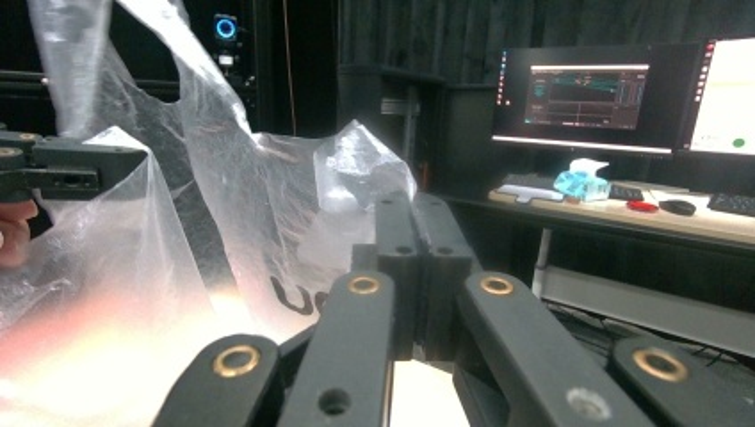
<question>the monitor near x=586, y=98 how wide
[a] 1.6 ft [b] 1.1 ft</question>
<answer>[b]</answer>
